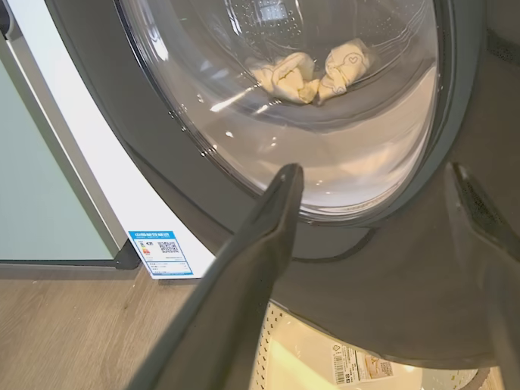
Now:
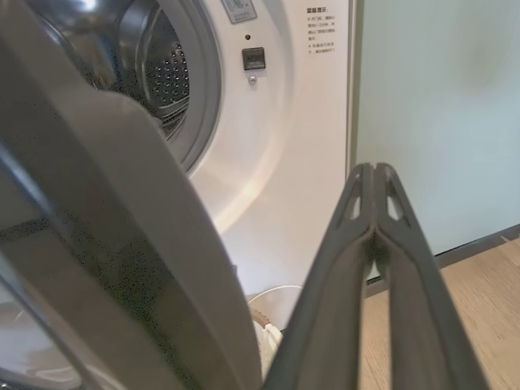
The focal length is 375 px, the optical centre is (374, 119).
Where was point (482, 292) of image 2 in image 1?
out of view
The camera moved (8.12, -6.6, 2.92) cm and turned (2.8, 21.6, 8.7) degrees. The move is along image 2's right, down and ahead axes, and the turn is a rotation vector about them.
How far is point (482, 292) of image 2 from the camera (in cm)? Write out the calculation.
Match in image 1: out of view, so can't triangulate
Depth ≈ 71.6 cm
